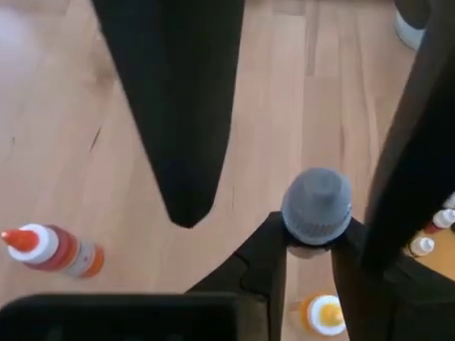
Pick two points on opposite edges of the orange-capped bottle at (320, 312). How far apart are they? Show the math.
Real size: about 2.6 cm
Opposite edges: (317, 297), (326, 335)
Size in the image = sqrt((326 - 317)^2 + (335 - 297)^2) = 39 px
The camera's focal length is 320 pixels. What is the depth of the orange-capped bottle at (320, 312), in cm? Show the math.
Distance from the camera = focal length * real size / size in the image = 320 * 2.6 / 39 = 21.3 cm
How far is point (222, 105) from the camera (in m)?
0.07
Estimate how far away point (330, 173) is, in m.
0.08
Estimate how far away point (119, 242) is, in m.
0.33
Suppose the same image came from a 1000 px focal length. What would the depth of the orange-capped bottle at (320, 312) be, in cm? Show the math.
Distance from the camera = focal length * real size / size in the image = 1000 * 2.6 / 39 = 66.7 cm
